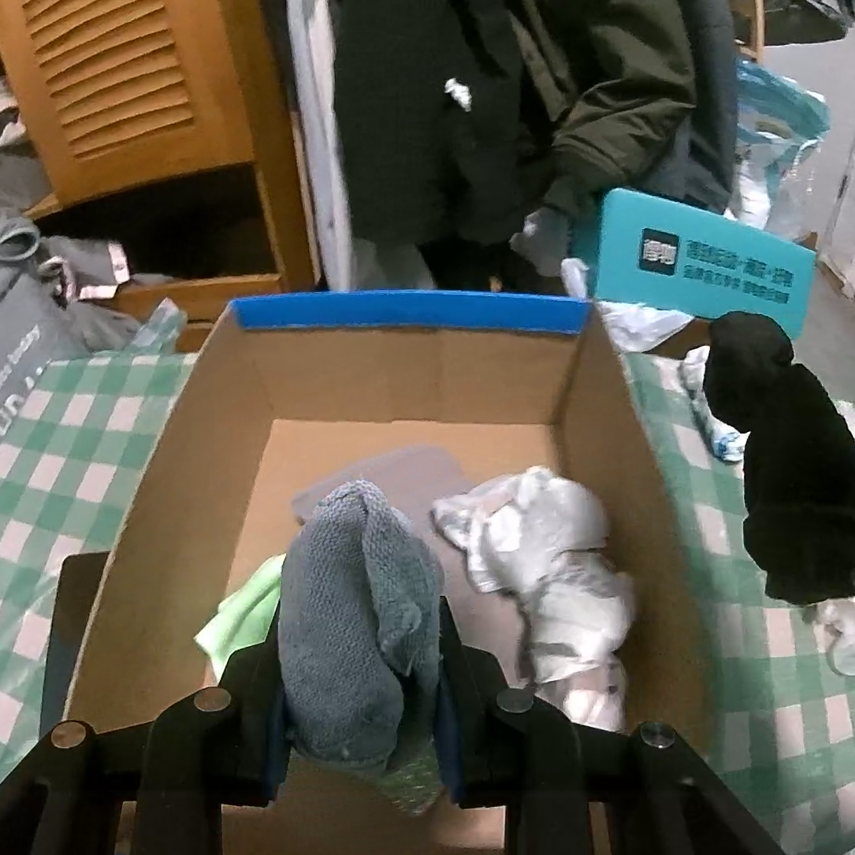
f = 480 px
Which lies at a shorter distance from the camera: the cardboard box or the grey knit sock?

grey knit sock

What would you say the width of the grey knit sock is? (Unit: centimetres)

3.0

